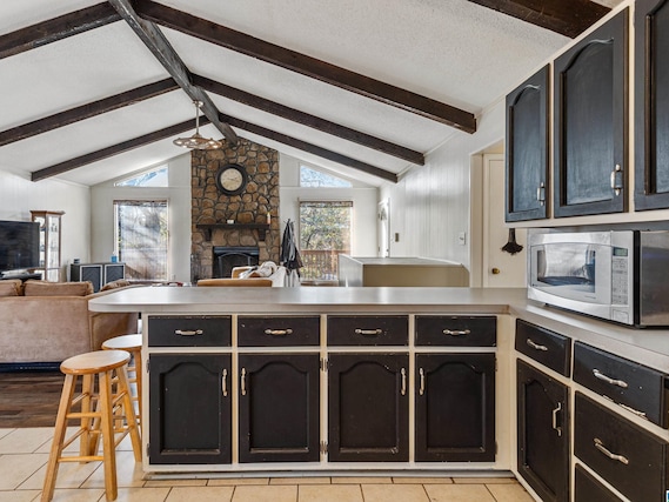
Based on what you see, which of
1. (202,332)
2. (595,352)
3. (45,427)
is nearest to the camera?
(595,352)

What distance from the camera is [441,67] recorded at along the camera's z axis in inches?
128

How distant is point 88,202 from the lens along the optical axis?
943 centimetres

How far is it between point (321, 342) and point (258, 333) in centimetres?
31

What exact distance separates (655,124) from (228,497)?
7.32 ft

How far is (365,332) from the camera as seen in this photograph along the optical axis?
2119 mm

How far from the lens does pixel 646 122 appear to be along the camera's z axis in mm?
1451

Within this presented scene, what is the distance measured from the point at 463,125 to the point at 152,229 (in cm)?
754

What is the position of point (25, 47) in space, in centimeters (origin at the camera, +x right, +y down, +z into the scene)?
(-274, -180, 382)

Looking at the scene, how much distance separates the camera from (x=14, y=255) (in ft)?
21.4

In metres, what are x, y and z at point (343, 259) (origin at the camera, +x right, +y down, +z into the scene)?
(0.14, 0.12, 6.54)

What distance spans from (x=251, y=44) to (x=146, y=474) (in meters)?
3.36

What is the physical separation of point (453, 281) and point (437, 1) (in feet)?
8.16

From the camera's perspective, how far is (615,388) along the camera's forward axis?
4.66 ft

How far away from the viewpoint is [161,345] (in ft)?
6.74

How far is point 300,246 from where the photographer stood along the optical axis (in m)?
9.49

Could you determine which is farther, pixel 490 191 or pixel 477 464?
pixel 490 191

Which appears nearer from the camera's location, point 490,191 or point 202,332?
point 202,332

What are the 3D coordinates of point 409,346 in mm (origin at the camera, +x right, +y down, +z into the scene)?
(360, 458, 2132)

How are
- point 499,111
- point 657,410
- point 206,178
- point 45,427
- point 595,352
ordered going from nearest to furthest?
point 657,410
point 595,352
point 45,427
point 499,111
point 206,178

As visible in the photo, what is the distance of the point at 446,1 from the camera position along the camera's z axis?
2.49 meters

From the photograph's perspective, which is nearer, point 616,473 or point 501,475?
point 616,473

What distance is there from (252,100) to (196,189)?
4214 millimetres
